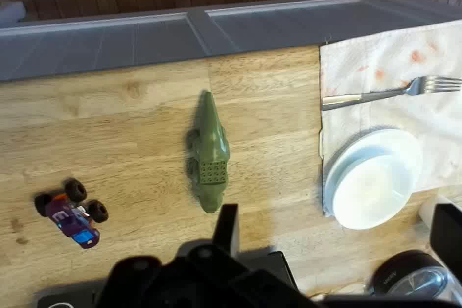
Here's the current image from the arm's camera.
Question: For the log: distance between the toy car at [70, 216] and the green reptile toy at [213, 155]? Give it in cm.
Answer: roughly 19 centimeters

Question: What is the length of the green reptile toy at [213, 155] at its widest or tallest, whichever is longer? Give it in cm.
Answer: roughly 16 centimeters

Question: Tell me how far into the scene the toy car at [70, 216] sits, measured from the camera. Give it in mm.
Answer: roughly 433 millimeters

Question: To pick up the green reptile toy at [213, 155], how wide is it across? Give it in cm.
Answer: roughly 5 centimeters

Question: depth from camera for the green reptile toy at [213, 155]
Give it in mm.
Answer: roughly 418 millimeters

